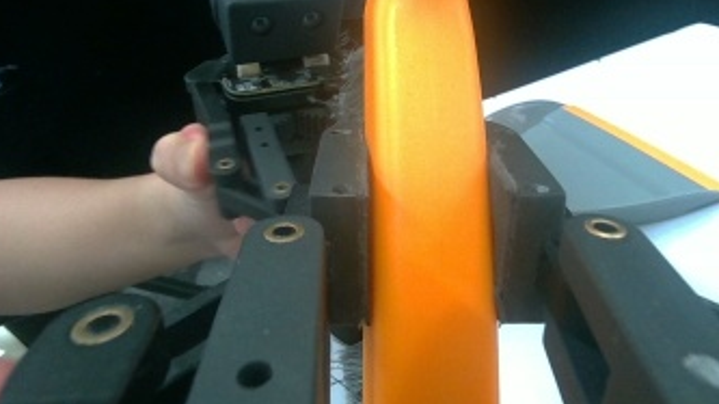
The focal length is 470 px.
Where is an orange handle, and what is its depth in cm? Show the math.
Position in the image: (430, 331)
Edge pixels: (370, 164), (484, 164)
Size in pixels = 484 - 370 = 114 px
Physical size: about 2.1 cm
Distance from the camera = focal length * physical size / size in pixels = 470 * 2.1 / 114 = 8.7 cm
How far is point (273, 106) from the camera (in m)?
0.187
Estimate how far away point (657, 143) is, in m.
0.365
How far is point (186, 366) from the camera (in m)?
0.064
